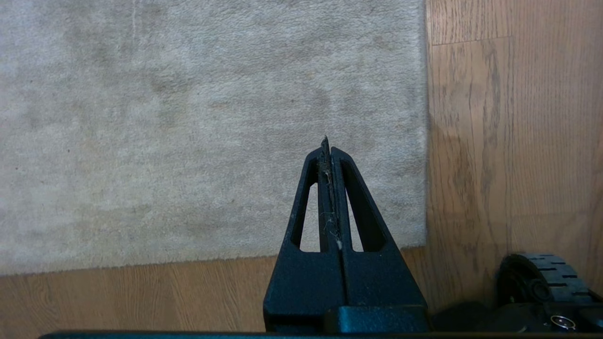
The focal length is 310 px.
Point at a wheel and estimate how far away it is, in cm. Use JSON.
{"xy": [537, 279], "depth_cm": 44.6}
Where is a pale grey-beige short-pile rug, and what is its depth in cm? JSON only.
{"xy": [175, 99], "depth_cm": 52.2}
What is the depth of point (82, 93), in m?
0.532
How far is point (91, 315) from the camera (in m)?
0.633
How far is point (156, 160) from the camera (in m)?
0.545
